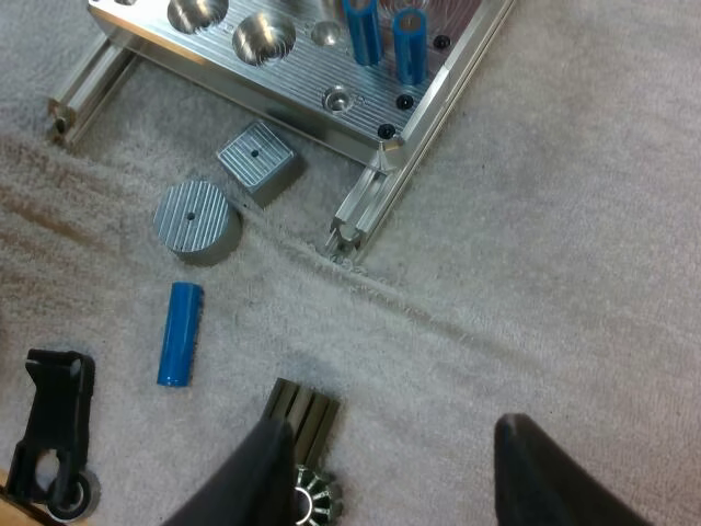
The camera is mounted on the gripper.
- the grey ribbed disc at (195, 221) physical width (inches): 2
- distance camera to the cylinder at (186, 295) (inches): 16
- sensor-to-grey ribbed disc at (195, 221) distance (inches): 16
